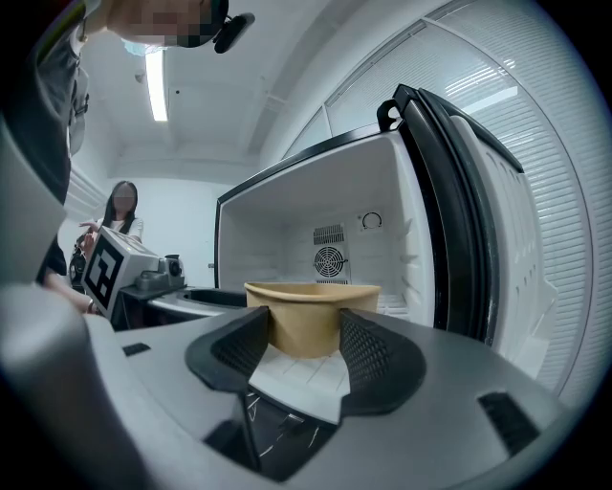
Depth reading at the spot at (245,269)?
(a) 16.0 cm
(b) 35.8 cm
(c) 23.9 cm
(b)
Please report the distance between the lens and the spot at (434,178).
(a) 4.6 cm
(b) 2.2 cm
(c) 9.6 cm
(d) 20.3 cm
(c)
Let me check the distance from the spot at (269,154) to the spot at (245,269).
(a) 243.6 cm
(b) 170.4 cm
(a)
Does the camera see the spot at (221,250) from a shorter distance than the spot at (207,213)?
(a) Yes
(b) No
(a)
Compute the depth of the spot at (289,116) in camera coordinates.
(a) 663.9 cm
(b) 158.2 cm
(c) 77.2 cm
(d) 324.0 cm
(b)
Where along the depth axis is the spot at (269,154), counting from the camera?
(a) 441.0 cm
(b) 108.7 cm
(c) 219.0 cm
(d) 888.0 cm
(c)
distance from the spot at (289,116) to the spot at (434,178)?
(a) 375.6 cm
(b) 633.8 cm
(c) 132.0 cm
(d) 222.6 cm
(d)
